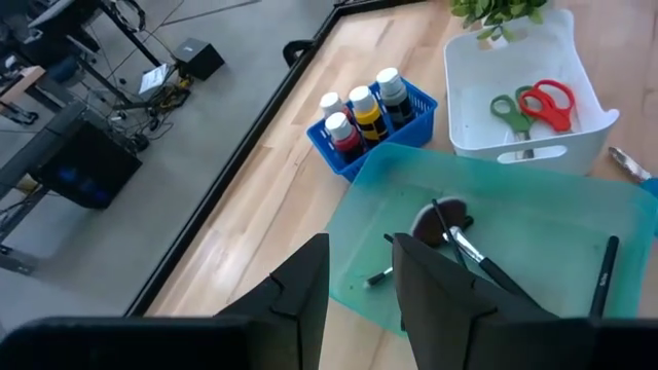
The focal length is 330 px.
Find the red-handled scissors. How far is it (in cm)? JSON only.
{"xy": [551, 113], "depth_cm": 37.2}
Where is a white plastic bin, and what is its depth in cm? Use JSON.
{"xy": [489, 72], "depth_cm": 43.3}
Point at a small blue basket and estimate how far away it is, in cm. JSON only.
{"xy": [412, 135], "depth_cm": 41.5}
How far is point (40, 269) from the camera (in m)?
2.398
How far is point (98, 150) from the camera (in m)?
2.399
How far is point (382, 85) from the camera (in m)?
0.408
